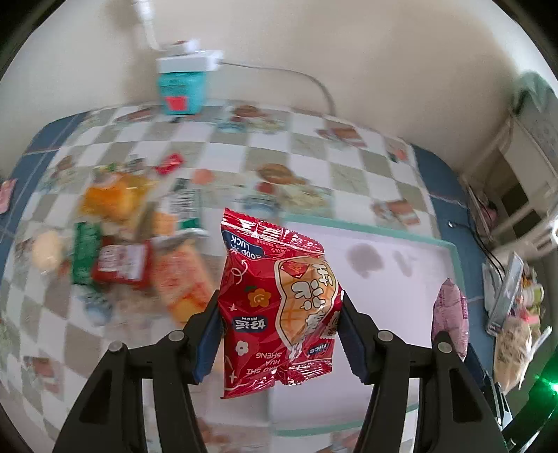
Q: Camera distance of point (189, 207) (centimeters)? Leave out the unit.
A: 22.8
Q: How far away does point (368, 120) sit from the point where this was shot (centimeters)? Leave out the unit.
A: 42.4
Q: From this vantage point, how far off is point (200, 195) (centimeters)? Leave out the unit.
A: 26.9
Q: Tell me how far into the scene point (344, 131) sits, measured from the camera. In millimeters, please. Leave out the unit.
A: 392
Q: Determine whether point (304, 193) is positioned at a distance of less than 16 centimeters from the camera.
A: No
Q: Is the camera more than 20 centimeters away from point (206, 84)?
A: Yes
